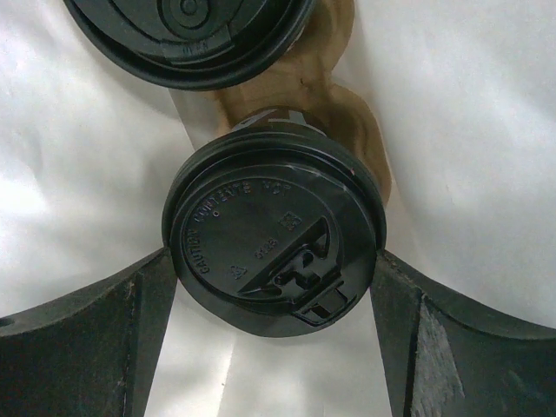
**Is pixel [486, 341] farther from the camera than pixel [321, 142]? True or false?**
false

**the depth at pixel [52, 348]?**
7.0 cm

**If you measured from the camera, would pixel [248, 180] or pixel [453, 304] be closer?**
pixel [453, 304]

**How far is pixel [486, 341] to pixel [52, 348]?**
7.7 cm

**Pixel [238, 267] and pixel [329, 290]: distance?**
3.7 cm

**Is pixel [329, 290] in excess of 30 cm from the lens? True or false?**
false

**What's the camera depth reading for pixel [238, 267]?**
14.6 cm

